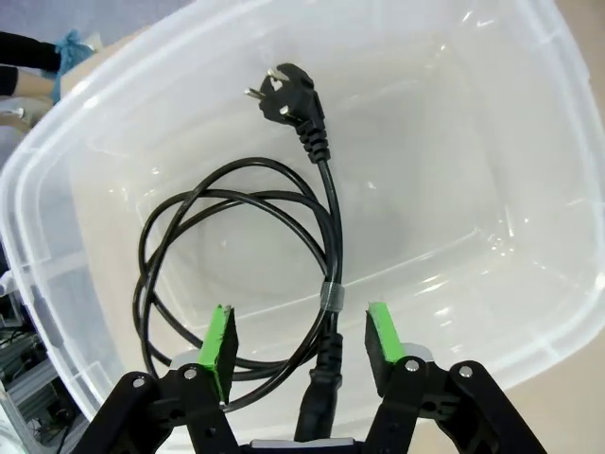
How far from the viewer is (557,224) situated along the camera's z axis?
154 mm

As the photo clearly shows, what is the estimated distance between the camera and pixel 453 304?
0.219 meters

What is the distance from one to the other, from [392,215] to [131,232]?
20.7cm

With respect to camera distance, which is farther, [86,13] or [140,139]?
[86,13]

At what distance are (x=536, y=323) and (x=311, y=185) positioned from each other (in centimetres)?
16.7

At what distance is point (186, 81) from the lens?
0.172m

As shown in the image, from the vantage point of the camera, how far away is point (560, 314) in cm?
14.0

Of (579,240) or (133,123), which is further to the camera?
(133,123)

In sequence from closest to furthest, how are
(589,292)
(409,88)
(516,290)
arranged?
(589,292)
(516,290)
(409,88)

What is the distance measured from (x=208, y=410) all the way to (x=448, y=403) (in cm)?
7.3

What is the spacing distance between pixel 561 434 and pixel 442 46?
1.301 feet

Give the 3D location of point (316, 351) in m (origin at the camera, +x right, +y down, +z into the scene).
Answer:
(0.008, 0.061, 0.169)

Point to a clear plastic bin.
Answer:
(529,189)

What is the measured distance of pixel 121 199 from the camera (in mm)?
254

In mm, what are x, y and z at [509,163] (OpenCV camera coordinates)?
(133, -45, 188)

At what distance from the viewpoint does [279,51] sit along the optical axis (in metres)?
0.174

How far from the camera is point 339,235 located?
7.54 inches

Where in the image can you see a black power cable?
(328,228)

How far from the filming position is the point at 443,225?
0.226 meters
